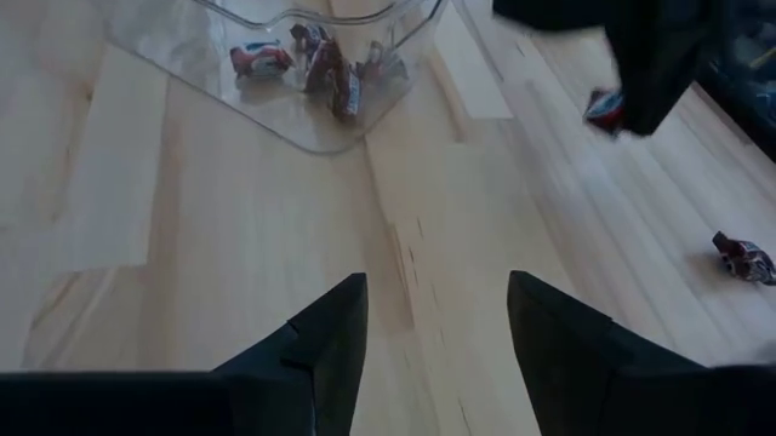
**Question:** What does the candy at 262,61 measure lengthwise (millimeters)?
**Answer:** 43 millimeters

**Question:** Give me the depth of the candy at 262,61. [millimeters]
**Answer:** 293 millimeters

